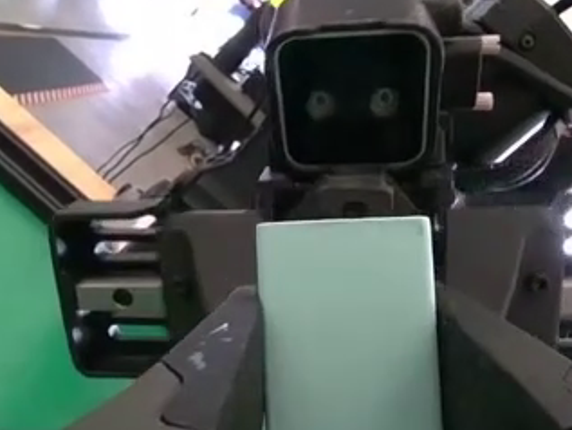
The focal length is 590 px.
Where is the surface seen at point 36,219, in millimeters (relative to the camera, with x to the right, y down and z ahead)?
(-247, 5, 579)

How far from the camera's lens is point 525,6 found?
21.6cm

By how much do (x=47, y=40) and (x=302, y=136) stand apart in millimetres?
3837

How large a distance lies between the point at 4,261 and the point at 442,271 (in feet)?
1.48

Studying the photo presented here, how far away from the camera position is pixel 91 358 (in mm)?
184

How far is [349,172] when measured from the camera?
181 millimetres

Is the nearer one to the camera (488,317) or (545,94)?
(488,317)

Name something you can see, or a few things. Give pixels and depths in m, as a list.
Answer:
- mint bar (349,362): 0.092 m

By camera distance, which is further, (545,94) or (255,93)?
(255,93)

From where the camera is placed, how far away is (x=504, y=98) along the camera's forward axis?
0.23m

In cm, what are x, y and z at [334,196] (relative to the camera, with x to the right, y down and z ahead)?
(1.5, -0.6, 17.5)

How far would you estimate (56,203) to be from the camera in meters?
0.60

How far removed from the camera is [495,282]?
0.14m

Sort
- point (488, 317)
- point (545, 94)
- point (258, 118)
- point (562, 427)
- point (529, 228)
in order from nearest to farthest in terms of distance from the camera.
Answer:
point (562, 427) → point (488, 317) → point (529, 228) → point (545, 94) → point (258, 118)

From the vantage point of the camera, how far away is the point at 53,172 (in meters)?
0.64

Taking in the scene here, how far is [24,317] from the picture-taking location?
0.46 metres

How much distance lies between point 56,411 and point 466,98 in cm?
35.8

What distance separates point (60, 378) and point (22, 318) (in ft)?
0.19
